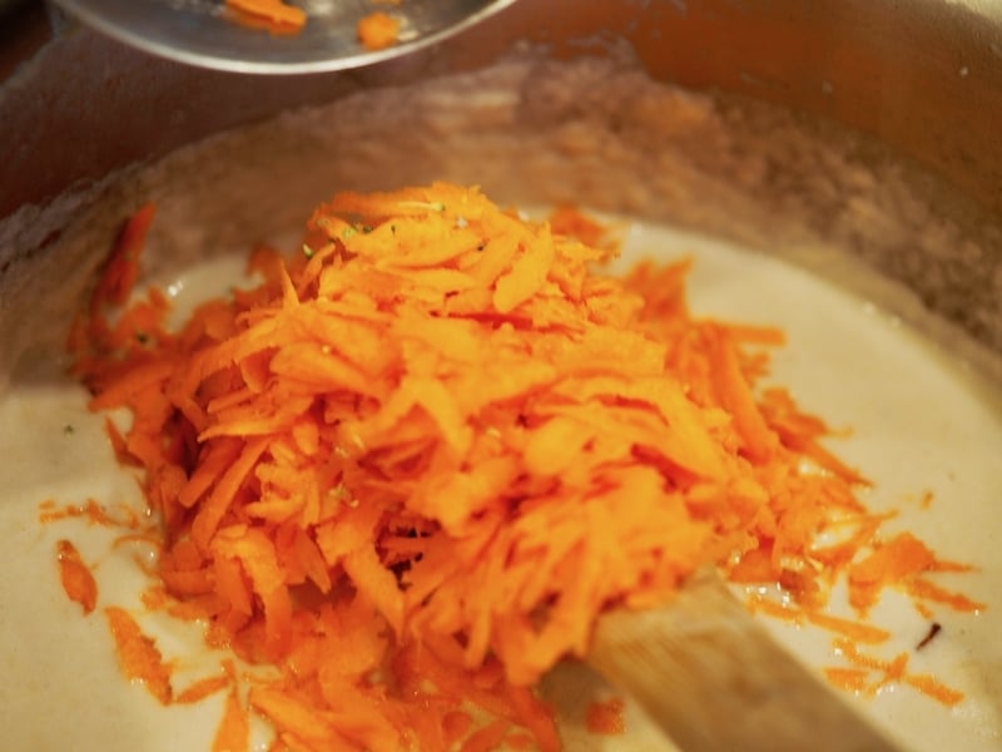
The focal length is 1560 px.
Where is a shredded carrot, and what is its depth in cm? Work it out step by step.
Pixel: (886, 674)
Opposite edges: (826, 668), (963, 696)
Apparent size = √((963 - 826)² + (696 - 668)²) = 140 px
Real size ≈ 2.6 cm
Distance from the camera = focal length · real size / apparent size = 1560 · 2.6 / 140 = 29.0 cm
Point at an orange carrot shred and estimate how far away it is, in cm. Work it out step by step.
Pixel: (139, 654)
Opposite edges: (108, 607), (169, 702)
Apparent size = √((169 - 108)² + (702 - 607)²) = 113 px
Real size ≈ 2.1 cm
Distance from the camera = focal length · real size / apparent size = 1560 · 2.1 / 113 = 29.0 cm
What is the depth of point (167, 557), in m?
0.296
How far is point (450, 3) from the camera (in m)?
0.279
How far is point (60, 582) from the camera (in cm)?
28.9
